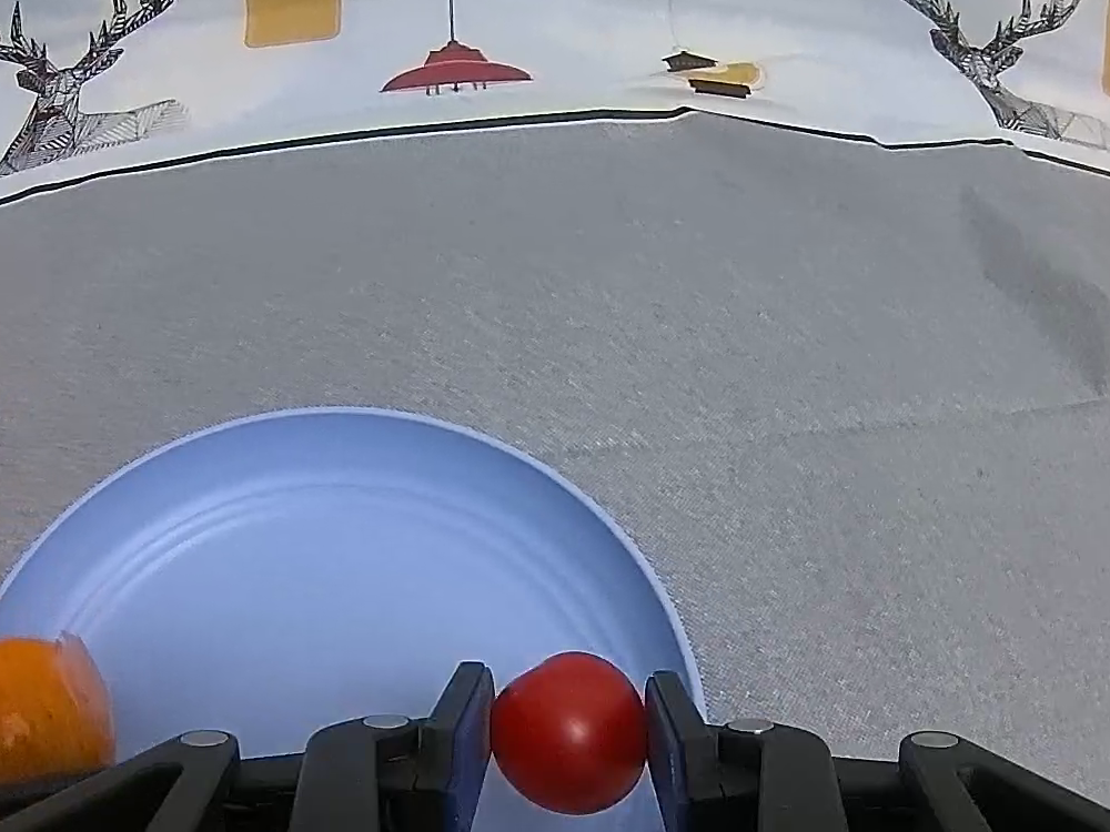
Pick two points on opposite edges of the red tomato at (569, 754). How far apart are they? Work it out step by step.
Real size ≈ 2.8 cm
Endpoints: (569, 652), (569, 814)
Size in the image = 814 - 652 = 162 px
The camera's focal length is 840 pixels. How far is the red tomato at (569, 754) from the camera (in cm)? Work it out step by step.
Depth = focal length * real size / size in the image = 840 * 2.8 / 162 = 14.5 cm
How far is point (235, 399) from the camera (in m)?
0.280
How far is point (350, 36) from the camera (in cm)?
43.5
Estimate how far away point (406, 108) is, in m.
0.395
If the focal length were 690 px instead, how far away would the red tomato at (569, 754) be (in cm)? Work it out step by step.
Depth = focal length * real size / size in the image = 690 * 2.8 / 162 = 11.9 cm
